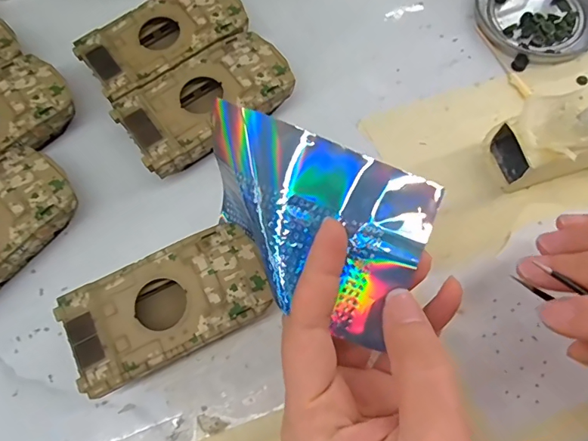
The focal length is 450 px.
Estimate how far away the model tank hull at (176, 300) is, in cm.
22.5
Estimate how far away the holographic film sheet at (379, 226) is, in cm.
19.5
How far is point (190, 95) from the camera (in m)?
0.25
